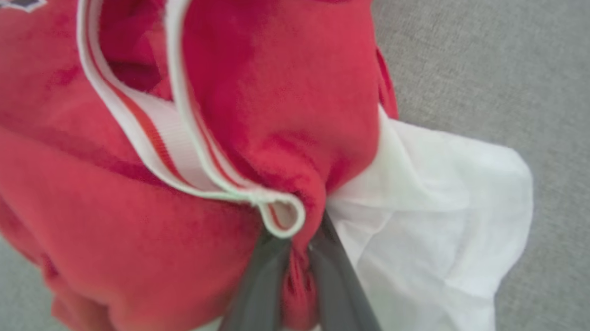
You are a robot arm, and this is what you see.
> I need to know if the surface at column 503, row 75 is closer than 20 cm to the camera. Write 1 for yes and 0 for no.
1
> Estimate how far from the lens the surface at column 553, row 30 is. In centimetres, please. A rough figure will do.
13
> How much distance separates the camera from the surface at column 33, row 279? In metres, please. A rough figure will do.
0.12
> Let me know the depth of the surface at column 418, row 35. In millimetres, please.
133
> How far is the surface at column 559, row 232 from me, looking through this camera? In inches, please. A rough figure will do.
4
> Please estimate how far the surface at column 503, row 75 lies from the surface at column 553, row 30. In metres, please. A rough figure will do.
0.05
